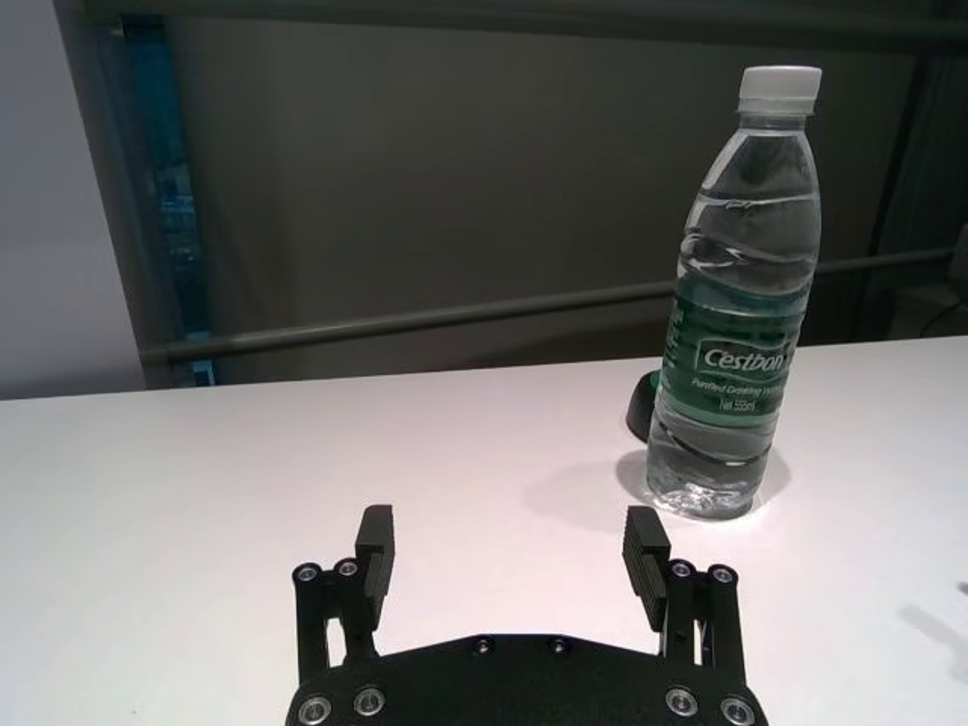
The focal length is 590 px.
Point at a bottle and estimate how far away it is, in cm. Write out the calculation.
Location: (750, 242)
Edge pixels: (696, 517), (785, 67)
Size in pixels = √((785 - 696)² + (517 - 67)²) = 459 px
Actual size ≈ 22.7 cm
Distance = focal length × actual size / size in pixels = 590 × 22.7 / 459 = 29.2 cm
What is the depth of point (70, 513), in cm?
33.4
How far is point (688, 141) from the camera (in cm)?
97.2
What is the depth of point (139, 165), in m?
0.670
